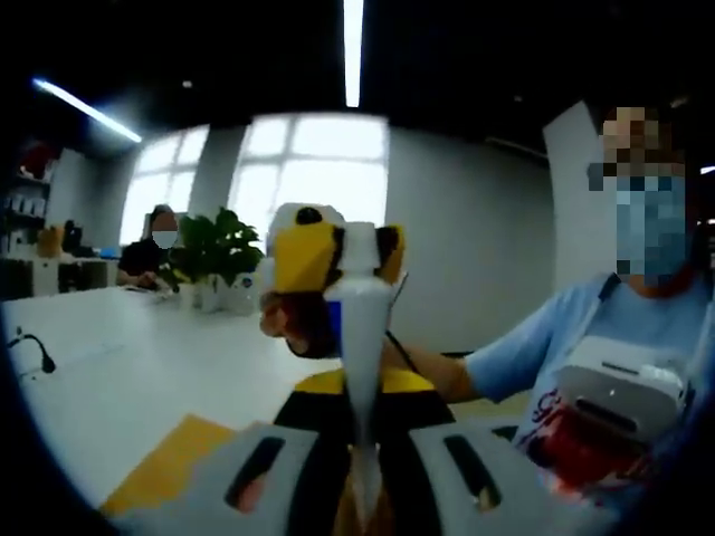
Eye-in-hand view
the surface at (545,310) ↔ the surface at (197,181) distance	10.8ft.
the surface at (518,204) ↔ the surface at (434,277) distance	4.8ft.
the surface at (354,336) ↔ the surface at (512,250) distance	9.4ft.
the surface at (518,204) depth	7.7ft.
